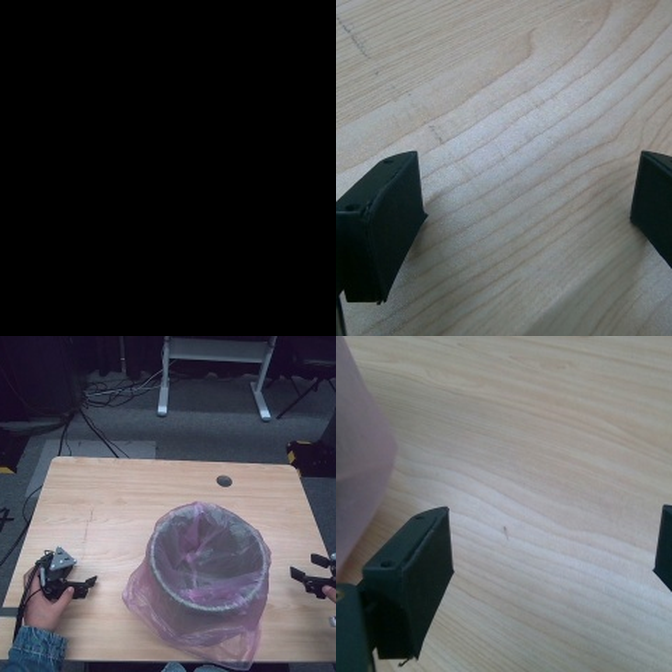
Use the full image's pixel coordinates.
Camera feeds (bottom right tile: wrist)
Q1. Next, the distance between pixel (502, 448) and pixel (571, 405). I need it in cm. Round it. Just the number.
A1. 8

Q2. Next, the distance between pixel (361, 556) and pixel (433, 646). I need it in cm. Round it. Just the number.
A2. 8

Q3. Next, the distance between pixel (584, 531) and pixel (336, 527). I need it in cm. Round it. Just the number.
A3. 17

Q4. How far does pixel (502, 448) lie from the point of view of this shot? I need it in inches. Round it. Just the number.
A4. 10

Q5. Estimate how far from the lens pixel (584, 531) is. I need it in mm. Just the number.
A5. 193

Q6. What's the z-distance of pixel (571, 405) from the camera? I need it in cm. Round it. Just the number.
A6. 27

